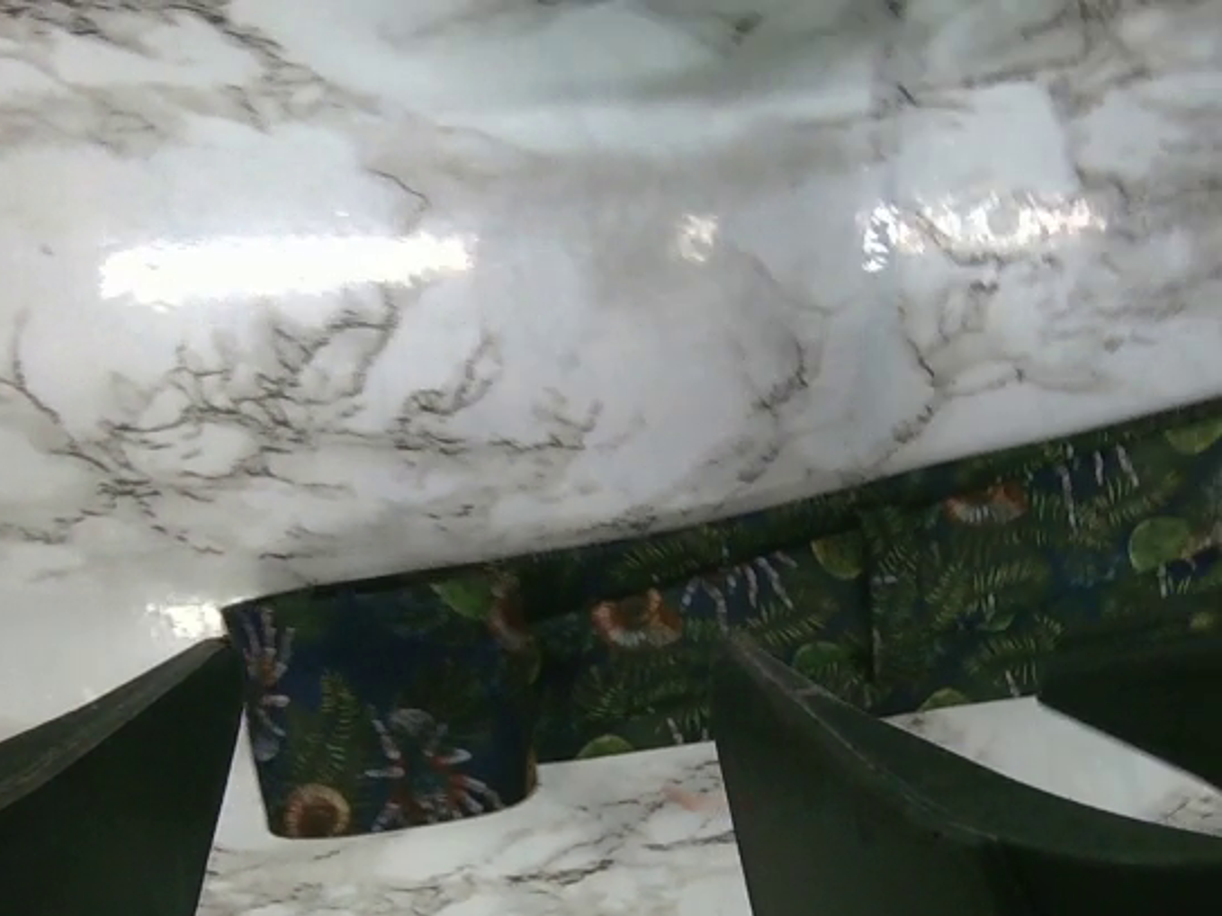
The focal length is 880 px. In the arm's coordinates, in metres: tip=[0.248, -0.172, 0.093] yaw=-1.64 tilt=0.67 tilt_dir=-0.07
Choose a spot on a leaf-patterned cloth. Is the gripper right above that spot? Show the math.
Leaf-patterned cloth: pixel (408, 703)
Spot straight below the gripper: (478, 600)
Error right in the picture ≈ -0.016 m
Error up in the picture ≈ -0.021 m
Picture right, in the arm's axes = (cos(yaw), sin(yaw)) = (cos(-1.64), sin(-1.64)) = (-0.069, -0.998)
Picture up, in the arm's axes = (-sin(yaw), cos(yaw)) = (0.998, -0.069)
Move = error right * picture right + error up * picture up = -0.016 * (-0.069, -0.998) + (-0.021) * (0.998, -0.069) = (-0.020, 0.017) m
Target = tip + move = (0.248, -0.172) + (-0.020, 0.017) = (0.228, -0.155) m
Distance to move = sqrt((-0.020)^2 + 0.017^2) = 0.026 m
Lined up (within 0.02 m)? 0.026 >= 0.02, so no
